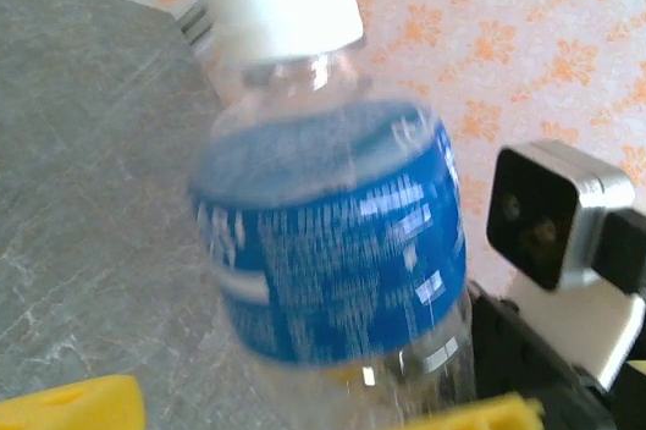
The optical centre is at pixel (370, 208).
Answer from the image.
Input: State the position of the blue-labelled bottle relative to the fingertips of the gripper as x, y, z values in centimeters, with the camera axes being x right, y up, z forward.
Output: (-1.0, 3.7, -0.3)
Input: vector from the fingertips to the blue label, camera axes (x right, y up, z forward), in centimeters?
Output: (-0.8, 2.1, 0.3)
